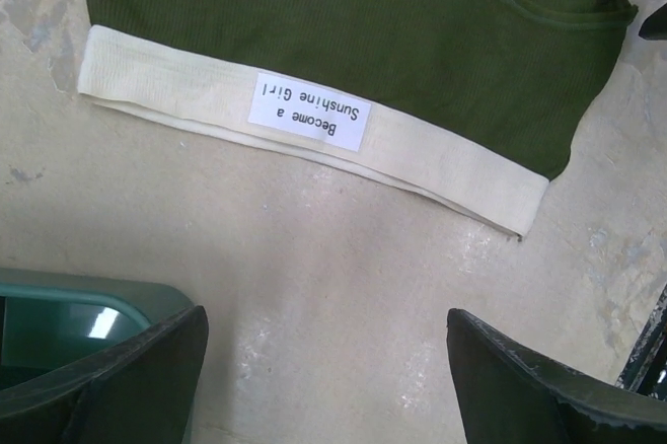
Question: The cream waistband located at (215,113) — how wide is it in reality? A rough figure will do.
Answer: That'd be about 41 mm.

Question: Along whichever side is longest, how long is the cream waistband located at (215,113)? A rough figure will do.
Answer: 264 mm, roughly.

